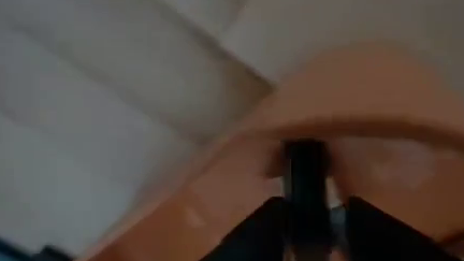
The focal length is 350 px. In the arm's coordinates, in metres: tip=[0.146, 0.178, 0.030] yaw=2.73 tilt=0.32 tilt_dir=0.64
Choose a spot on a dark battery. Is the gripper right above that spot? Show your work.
Dark battery: pixel (305, 205)
Where the gripper would land: (318, 206)
Offset right in the image ≈ -0.003 m
Offset up in the image ≈ 0.009 m
Image right, in the arm's axes = (cos(yaw), sin(yaw)) = (cos(2.73), sin(2.73)) = (-0.916, 0.400)
Image up, in the arm's axes = (-sin(yaw), cos(yaw)) = (-0.400, -0.916)
Move = offset right · image right + offset up · image up = -0.003 · (-0.916, 0.400) + 0.009 · (-0.400, -0.916) = (-0.001, -0.009) m
New position = tip + move = (0.146, 0.178) + (-0.001, -0.009) = (0.145, 0.169) m
Distance to move = √((-0.001)² + (-0.009)²) = 0.009 m
Lined up (within 0.02 m)? 0.009 < 0.02, so yes
